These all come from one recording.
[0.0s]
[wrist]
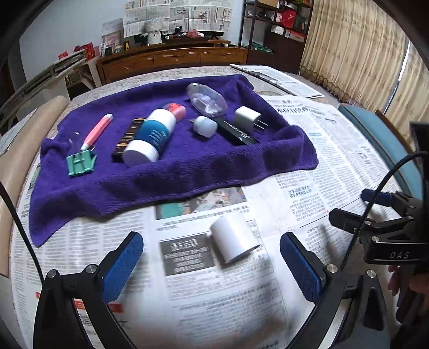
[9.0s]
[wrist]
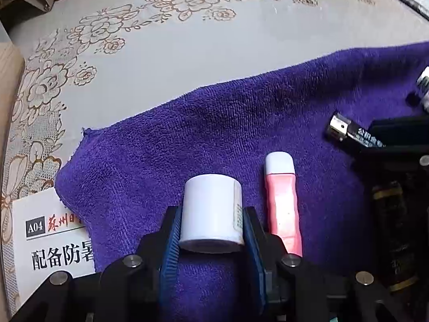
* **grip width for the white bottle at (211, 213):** 3 cm.
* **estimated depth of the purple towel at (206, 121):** 13 cm.
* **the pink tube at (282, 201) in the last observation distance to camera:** 12 cm.
